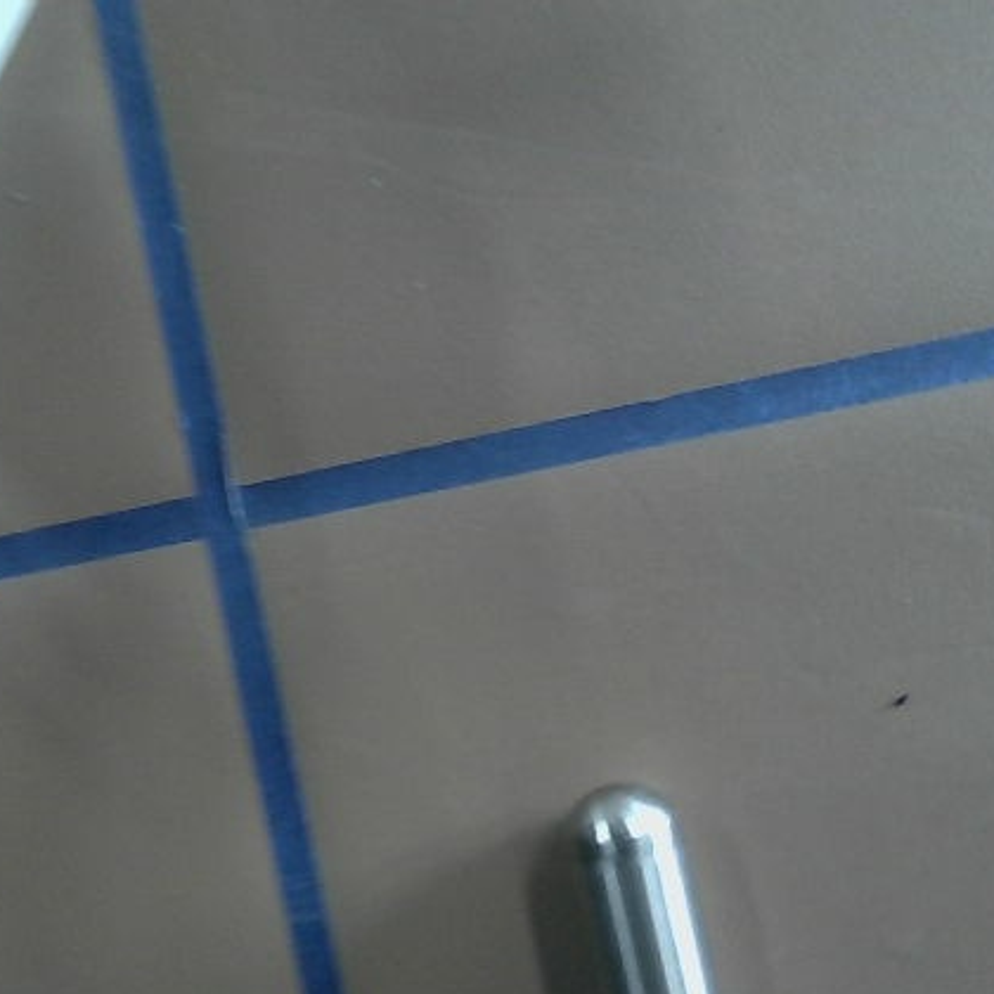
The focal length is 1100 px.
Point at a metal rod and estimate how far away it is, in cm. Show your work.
Location: (623, 827)
Opposite edges: (611, 976), (701, 955)
Size in the image = sqrt((701 - 611)^2 + (976 - 955)^2) = 92 px
True size ≈ 2.1 cm
Depth = focal length * true size / size in the image = 1100 * 2.1 / 92 = 25.1 cm
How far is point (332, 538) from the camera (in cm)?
24.4
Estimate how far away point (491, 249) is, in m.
0.237
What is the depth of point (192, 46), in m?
0.244
